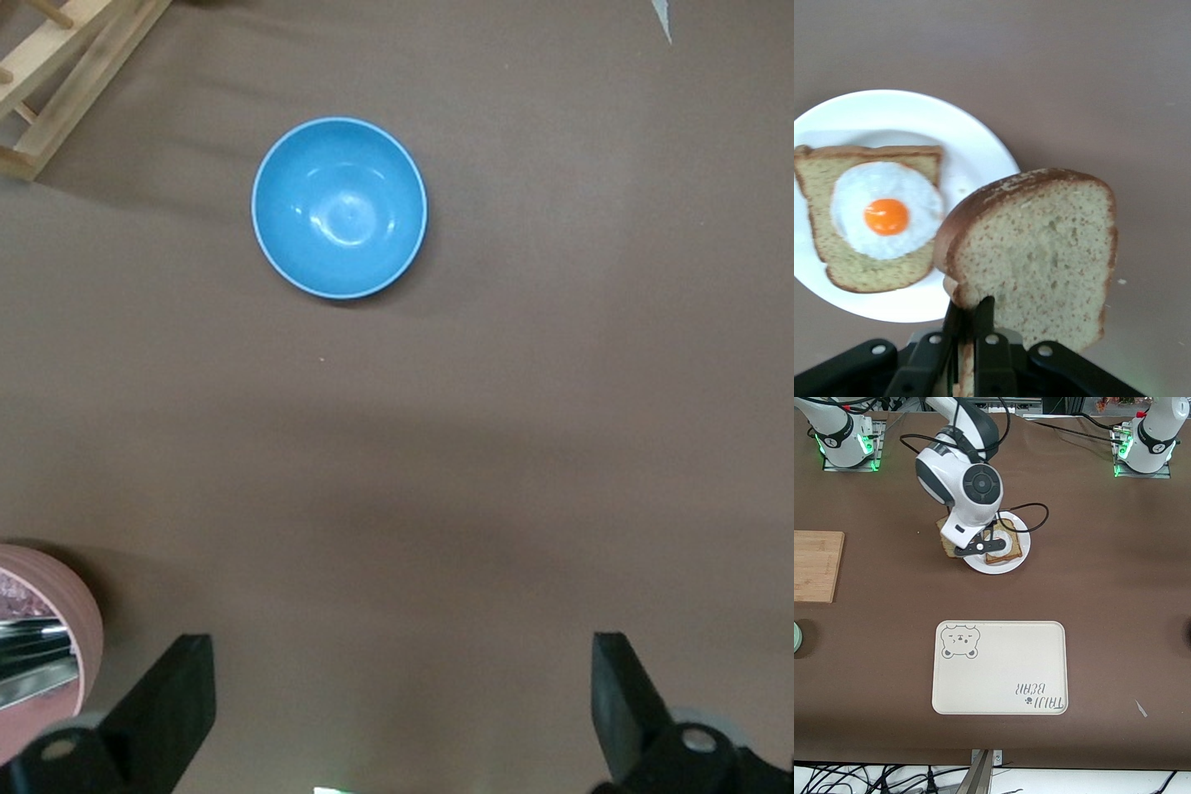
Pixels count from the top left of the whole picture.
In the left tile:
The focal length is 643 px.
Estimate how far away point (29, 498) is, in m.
0.590
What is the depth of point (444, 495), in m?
0.584
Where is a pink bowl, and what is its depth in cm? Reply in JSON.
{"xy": [26, 710], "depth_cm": 57.9}
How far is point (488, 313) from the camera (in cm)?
55.3
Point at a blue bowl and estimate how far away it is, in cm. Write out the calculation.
Position in the image: (341, 209)
Opposite edges: (340, 117), (340, 300)
Size in pixels = 300 - 117 = 183 px
True size ~ 13.6 cm
Distance from the camera = focal length * true size / size in pixels = 643 * 13.6 / 183 = 47.8 cm
